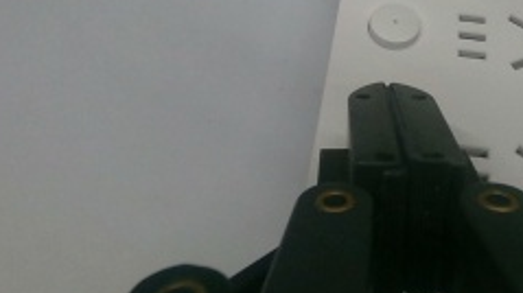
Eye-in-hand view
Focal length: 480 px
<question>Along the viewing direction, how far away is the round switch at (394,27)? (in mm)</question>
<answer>About 127 millimetres.</answer>
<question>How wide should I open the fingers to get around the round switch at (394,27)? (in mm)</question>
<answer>About 13 millimetres.</answer>
